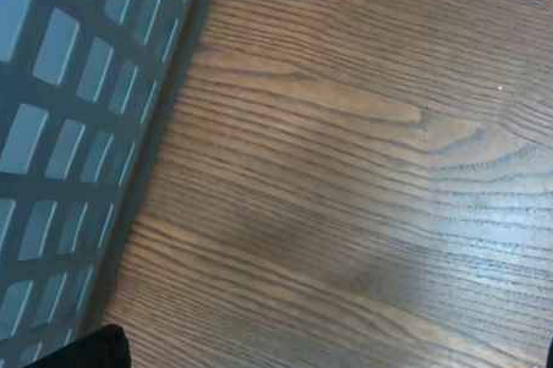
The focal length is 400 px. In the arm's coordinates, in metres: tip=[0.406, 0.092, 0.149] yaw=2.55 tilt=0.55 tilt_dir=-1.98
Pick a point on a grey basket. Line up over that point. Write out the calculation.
Grey basket: at (65, 55)
Going straight down, the gripper lands at: (357, 281)
Offset right in the image ≈ -0.108 m
Offset up in the image ≈ 0.095 m
Image right, in the arm's axes = (cos(yaw), sin(yaw)) = (cos(2.55), sin(2.55)) = (-0.830, 0.558)
Image up, in the arm's axes = (-sin(yaw), cos(yaw)) = (-0.558, -0.830)
Move = offset right × image right + offset up × image up = -0.108 × (-0.830, 0.558) + 0.095 × (-0.558, -0.830) = (0.037, -0.139) m
New position = tip + move = (0.406, 0.092) + (0.037, -0.139) = (0.443, -0.047) m
Distance to move = √(0.037² + (-0.139)²) = 0.144 m
Lined up before the move (within 0.02 m)? 0.144 ≥ 0.02, so no
